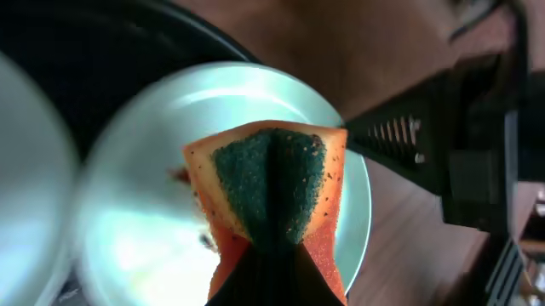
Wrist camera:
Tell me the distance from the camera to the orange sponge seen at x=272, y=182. 8.0 centimeters.
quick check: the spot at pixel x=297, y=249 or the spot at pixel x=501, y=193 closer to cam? The spot at pixel x=297, y=249.
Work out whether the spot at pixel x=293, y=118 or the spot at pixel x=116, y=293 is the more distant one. The spot at pixel x=293, y=118.
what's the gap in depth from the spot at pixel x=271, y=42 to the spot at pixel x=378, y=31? 7.5 centimeters.
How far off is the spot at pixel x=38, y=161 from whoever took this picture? 15.1 centimeters.
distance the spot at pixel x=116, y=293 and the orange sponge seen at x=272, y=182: 14.7 centimeters.
